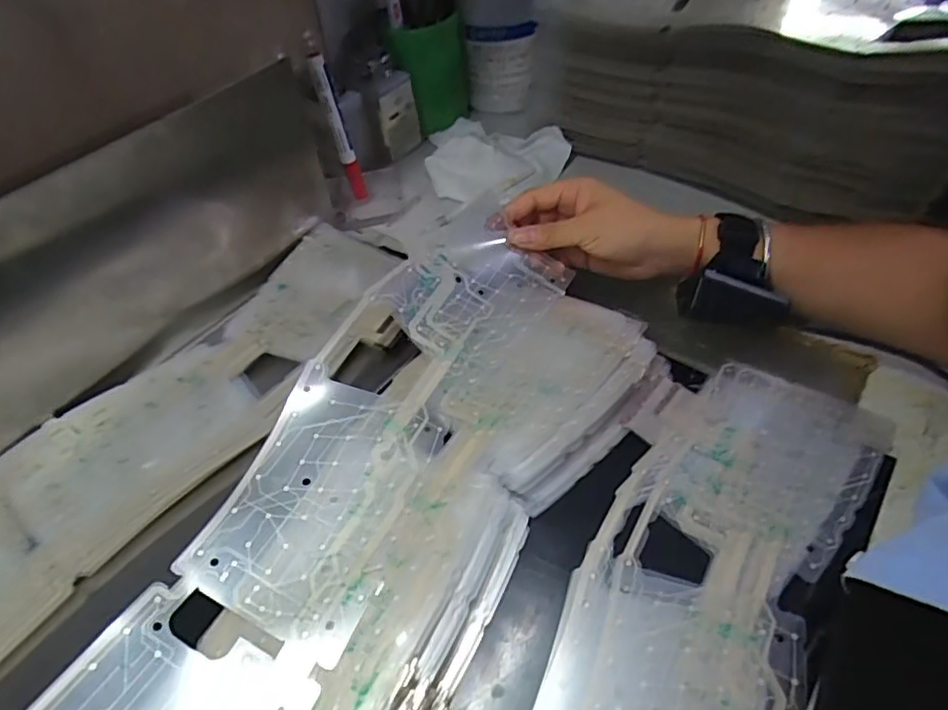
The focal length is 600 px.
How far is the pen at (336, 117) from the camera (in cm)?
55.1
